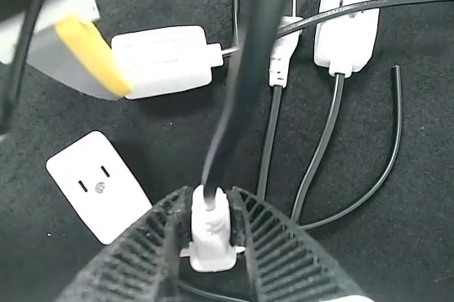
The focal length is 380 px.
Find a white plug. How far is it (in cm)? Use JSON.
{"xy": [210, 241], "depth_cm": 12.2}
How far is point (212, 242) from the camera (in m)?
0.12
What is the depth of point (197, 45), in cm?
19.4
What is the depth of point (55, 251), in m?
0.19
